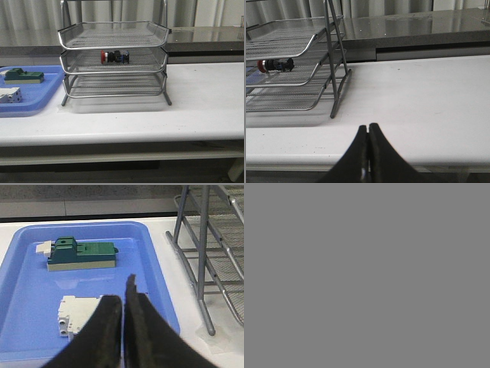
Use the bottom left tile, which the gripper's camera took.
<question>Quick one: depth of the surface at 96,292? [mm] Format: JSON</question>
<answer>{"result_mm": 511}</answer>
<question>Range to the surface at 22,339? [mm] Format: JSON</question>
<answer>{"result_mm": 435}</answer>
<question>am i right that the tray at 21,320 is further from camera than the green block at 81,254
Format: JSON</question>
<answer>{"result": false}</answer>
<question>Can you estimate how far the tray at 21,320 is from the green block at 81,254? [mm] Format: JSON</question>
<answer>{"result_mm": 149}</answer>
